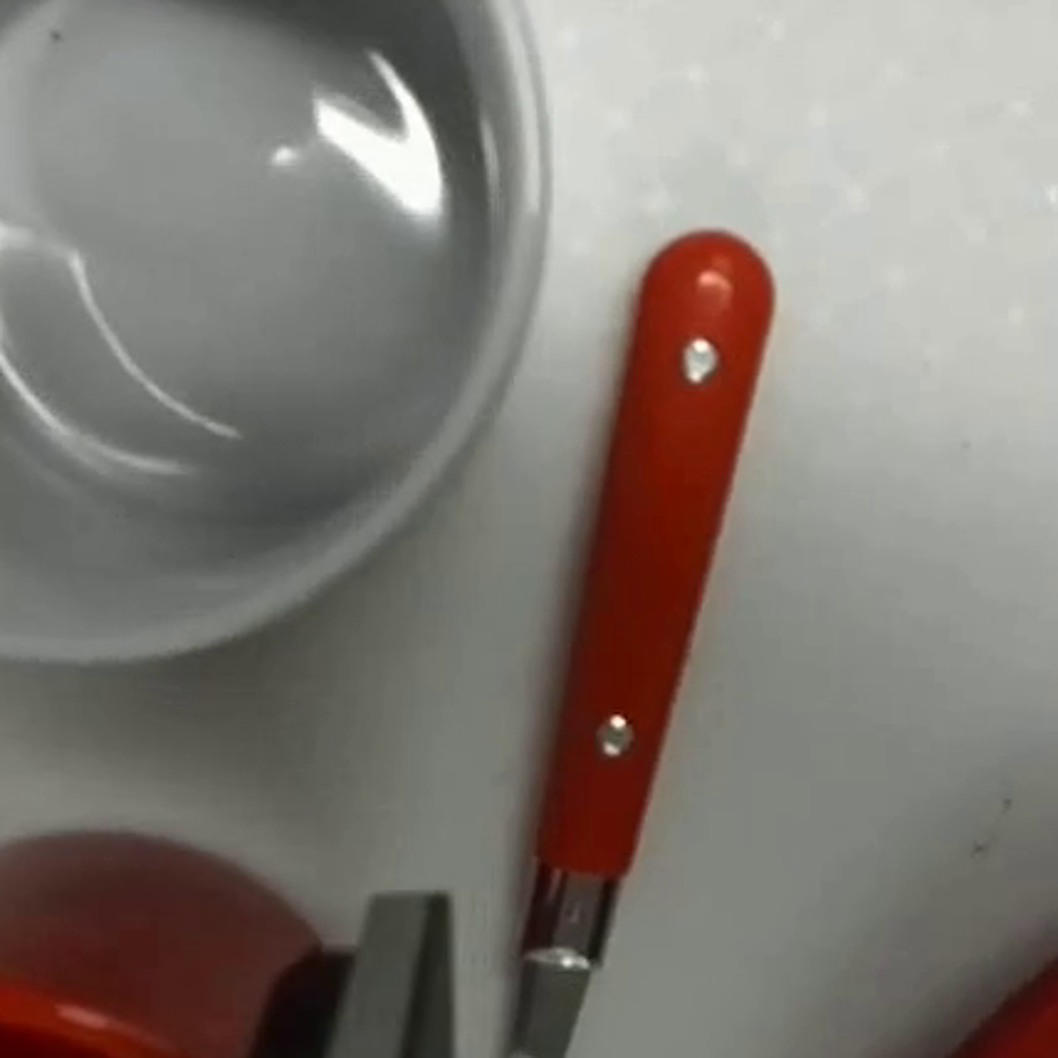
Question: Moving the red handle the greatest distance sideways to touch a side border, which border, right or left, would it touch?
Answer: left

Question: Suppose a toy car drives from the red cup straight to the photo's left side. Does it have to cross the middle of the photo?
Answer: no

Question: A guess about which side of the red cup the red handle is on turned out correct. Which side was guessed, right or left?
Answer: right

